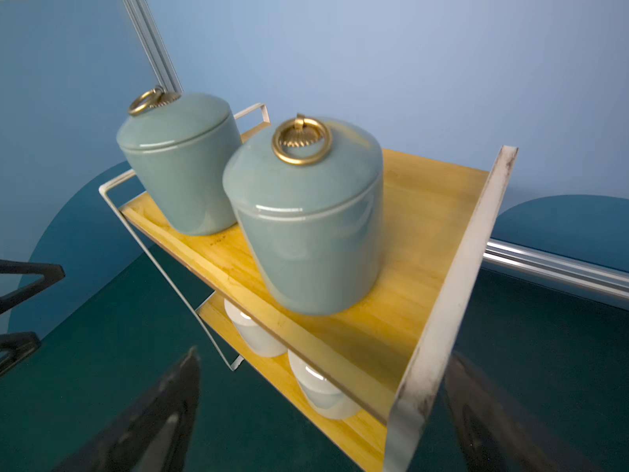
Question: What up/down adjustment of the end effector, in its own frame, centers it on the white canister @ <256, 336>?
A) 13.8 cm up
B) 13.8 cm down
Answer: B

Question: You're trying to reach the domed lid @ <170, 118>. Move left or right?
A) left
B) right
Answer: A

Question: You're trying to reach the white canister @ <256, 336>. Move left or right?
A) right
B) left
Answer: B

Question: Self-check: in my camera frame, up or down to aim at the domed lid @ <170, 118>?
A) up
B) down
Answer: A

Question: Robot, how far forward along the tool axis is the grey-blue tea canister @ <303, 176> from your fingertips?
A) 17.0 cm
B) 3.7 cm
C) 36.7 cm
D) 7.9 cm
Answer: B

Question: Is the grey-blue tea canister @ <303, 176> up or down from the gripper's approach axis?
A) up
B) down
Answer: A

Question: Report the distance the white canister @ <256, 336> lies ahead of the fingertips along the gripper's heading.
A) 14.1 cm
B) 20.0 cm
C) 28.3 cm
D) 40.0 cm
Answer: A

